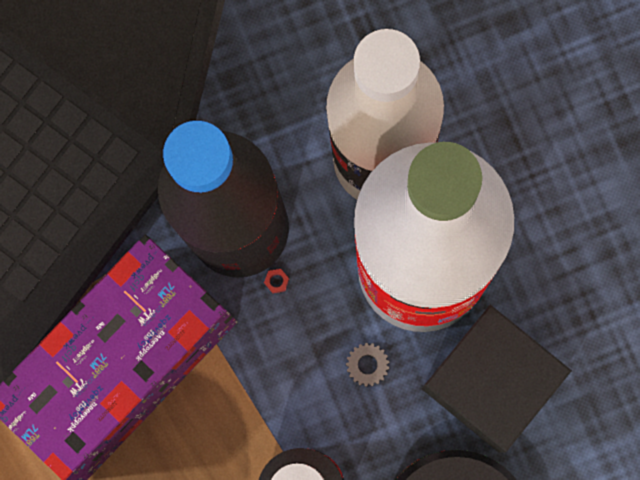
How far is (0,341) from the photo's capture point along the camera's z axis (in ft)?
3.047

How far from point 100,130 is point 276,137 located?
0.344 feet

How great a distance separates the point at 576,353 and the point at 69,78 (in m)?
0.341

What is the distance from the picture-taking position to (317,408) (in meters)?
0.930

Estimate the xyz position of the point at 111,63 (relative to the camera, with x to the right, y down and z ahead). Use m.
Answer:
(-0.118, -0.100, 0.898)

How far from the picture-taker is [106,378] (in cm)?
86.2

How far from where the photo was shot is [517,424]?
2.846ft

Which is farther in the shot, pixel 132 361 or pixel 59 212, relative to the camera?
pixel 59 212

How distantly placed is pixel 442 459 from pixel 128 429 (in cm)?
17.9

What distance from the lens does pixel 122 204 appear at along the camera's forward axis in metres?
0.937

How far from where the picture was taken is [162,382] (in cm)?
87.5

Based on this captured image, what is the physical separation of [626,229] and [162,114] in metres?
0.281

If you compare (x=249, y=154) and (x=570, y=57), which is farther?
(x=570, y=57)

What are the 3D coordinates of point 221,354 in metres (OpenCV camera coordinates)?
(-0.058, 0.068, 0.935)

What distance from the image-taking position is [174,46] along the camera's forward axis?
84.2cm

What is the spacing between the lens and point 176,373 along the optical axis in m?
0.892

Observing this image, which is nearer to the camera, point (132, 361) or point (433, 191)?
point (433, 191)
